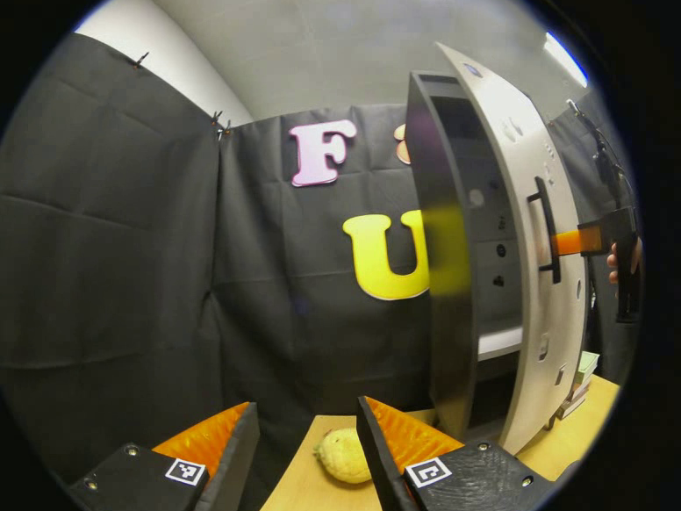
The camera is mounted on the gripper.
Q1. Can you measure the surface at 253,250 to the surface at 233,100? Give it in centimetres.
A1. 235.4 centimetres

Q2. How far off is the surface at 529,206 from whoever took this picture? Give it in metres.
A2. 0.301 metres

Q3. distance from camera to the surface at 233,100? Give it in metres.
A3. 2.312 metres

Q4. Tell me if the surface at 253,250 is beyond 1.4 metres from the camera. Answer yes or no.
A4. no

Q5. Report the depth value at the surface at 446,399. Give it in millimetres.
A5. 549 millimetres

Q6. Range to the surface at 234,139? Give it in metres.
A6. 1.180 metres

